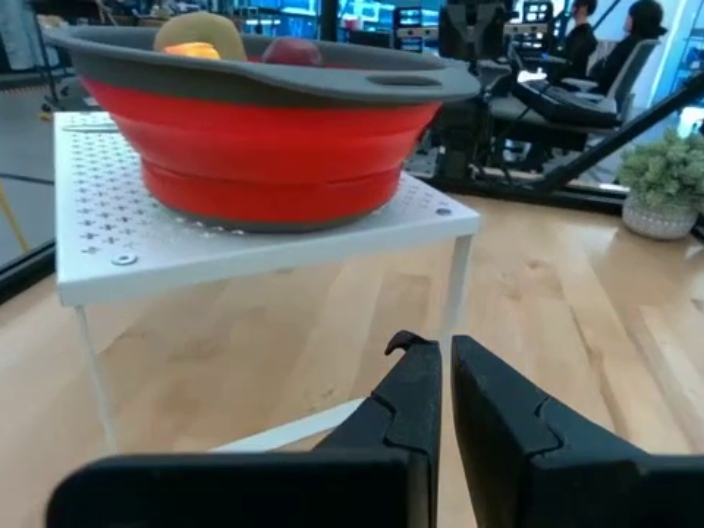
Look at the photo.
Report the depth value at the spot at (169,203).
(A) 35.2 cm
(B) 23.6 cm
B

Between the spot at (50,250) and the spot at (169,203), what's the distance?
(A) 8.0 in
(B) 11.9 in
B

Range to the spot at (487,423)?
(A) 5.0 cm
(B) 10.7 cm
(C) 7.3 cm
C

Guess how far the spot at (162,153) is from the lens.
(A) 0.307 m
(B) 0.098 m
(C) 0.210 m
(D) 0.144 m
C

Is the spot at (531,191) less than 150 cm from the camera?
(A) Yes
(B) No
A

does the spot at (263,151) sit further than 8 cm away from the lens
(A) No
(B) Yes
B

